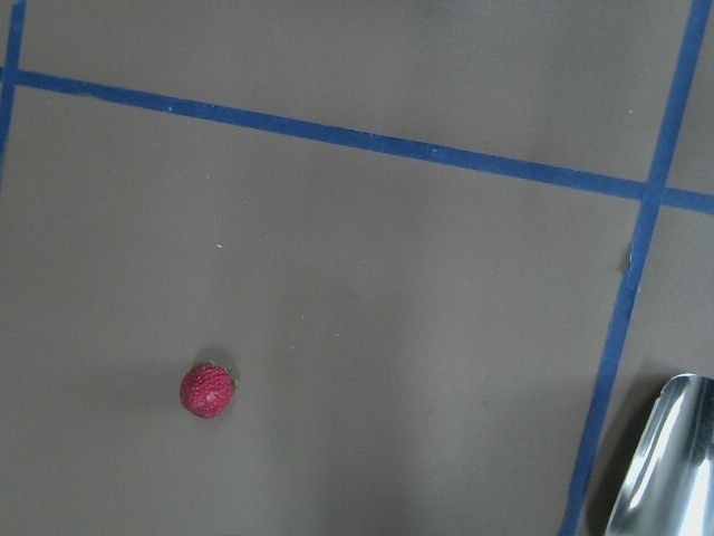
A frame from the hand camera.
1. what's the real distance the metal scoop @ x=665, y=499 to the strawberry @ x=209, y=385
Approximately 26.3 cm
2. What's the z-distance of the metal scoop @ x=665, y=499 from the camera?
Approximately 27.9 cm
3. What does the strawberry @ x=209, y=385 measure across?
Approximately 3.0 cm
